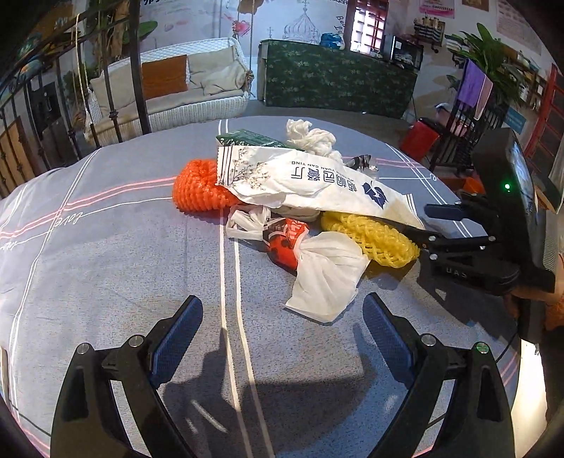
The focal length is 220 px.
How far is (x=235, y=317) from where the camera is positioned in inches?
5.59

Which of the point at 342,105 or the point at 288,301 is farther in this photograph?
the point at 342,105

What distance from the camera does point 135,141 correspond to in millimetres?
332

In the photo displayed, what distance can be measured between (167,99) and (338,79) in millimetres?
1642

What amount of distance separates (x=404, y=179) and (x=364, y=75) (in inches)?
89.85

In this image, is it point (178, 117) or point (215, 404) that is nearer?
point (215, 404)

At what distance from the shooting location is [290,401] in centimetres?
10.4

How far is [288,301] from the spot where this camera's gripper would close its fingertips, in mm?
20

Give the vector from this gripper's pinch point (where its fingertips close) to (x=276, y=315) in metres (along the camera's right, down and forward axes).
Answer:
(-0.004, 0.020, 0.014)

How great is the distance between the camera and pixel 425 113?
1861mm

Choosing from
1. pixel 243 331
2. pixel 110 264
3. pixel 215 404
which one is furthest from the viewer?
pixel 110 264

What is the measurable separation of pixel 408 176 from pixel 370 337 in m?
0.260

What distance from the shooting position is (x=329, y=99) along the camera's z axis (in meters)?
1.876

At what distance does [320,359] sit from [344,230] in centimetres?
9.9

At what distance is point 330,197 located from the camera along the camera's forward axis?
168 millimetres

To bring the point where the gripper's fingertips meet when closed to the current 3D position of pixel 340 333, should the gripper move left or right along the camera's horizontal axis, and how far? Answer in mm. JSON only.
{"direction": "right", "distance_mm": 40}

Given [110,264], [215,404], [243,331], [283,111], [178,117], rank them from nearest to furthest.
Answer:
[215,404]
[243,331]
[110,264]
[178,117]
[283,111]

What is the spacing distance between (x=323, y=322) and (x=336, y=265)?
0.131 feet

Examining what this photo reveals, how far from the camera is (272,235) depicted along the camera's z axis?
0.165m

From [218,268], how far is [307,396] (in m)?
0.116

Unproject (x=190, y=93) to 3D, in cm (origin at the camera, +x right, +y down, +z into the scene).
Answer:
(-59.3, -92.7, 107.8)

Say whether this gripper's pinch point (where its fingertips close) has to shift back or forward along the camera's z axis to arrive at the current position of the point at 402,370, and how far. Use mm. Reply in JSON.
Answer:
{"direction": "back", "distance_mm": 68}

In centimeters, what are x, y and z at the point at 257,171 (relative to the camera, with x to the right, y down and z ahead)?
(-2.1, -5.3, 16.9)

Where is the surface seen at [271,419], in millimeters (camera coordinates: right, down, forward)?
(-6, 110, 96)

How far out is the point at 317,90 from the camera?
178.7cm

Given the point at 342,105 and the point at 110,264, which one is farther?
the point at 342,105

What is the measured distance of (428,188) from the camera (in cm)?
27.4
